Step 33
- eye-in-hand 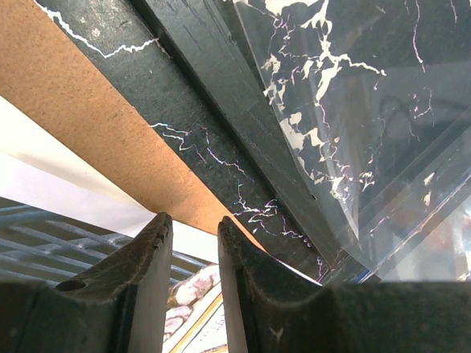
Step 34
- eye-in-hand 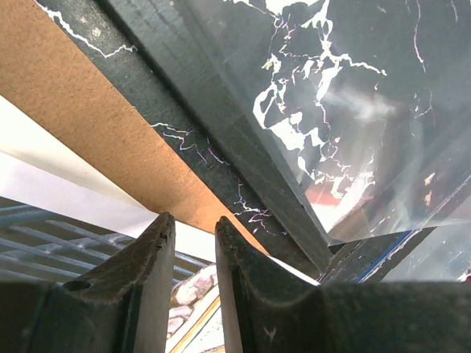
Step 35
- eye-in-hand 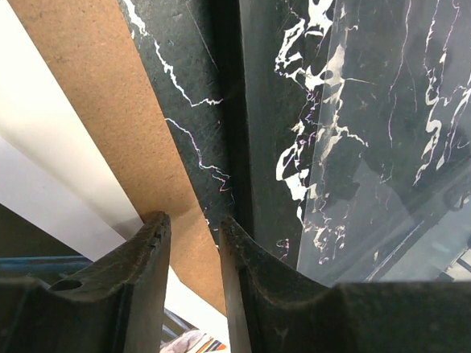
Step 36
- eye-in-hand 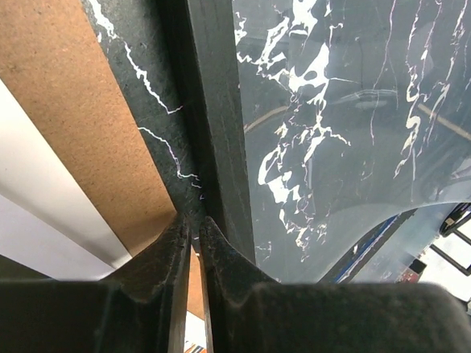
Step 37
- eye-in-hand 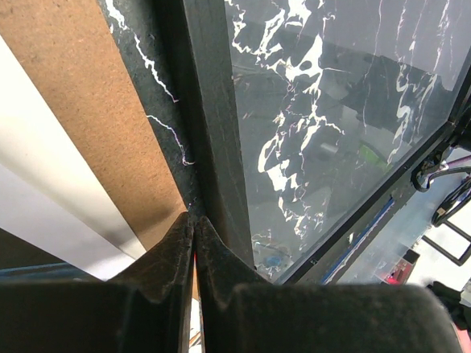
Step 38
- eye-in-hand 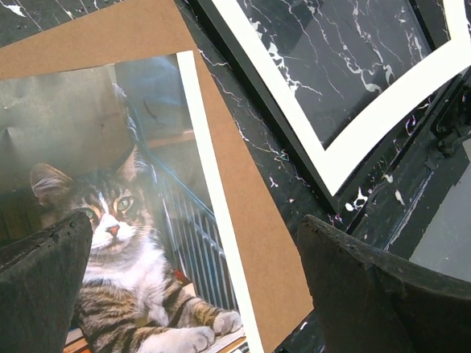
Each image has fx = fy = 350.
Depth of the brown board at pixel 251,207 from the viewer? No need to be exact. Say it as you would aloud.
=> Thirty-nine centimetres
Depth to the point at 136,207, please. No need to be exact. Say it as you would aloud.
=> Thirty-two centimetres
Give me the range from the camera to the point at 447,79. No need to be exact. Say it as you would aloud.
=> Fifty-nine centimetres
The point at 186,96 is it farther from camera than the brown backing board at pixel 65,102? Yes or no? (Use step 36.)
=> Yes
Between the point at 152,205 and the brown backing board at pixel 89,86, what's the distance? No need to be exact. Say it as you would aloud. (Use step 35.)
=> Six centimetres
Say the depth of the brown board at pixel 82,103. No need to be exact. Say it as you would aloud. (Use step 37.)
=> Ten centimetres
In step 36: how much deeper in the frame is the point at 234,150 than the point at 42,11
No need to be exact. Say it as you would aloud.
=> Seven centimetres
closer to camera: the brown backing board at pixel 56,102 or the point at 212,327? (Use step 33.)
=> The brown backing board at pixel 56,102
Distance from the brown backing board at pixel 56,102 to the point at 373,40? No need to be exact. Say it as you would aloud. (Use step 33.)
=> Fifteen centimetres
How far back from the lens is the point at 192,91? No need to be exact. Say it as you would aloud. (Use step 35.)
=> Thirteen centimetres
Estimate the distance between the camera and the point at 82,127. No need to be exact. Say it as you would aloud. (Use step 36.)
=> Ten centimetres
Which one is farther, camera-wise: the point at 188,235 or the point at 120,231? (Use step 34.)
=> The point at 188,235
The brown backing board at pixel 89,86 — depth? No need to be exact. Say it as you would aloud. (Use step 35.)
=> Ten centimetres
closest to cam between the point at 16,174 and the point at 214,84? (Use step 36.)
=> The point at 16,174
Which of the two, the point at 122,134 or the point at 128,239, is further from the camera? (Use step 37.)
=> The point at 128,239
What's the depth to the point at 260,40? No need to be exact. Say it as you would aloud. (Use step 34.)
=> Fourteen centimetres
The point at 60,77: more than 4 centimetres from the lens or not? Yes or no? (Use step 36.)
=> Yes
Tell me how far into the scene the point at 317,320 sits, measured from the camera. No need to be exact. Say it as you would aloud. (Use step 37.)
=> Three centimetres
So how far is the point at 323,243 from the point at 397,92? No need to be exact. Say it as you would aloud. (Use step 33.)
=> Twelve centimetres
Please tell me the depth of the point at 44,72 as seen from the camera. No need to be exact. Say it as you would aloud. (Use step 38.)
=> Twenty-eight centimetres
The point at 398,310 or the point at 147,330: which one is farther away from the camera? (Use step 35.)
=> The point at 147,330
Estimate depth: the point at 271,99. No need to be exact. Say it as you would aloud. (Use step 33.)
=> Sixteen centimetres
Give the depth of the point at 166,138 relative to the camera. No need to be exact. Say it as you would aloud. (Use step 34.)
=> Fourteen centimetres
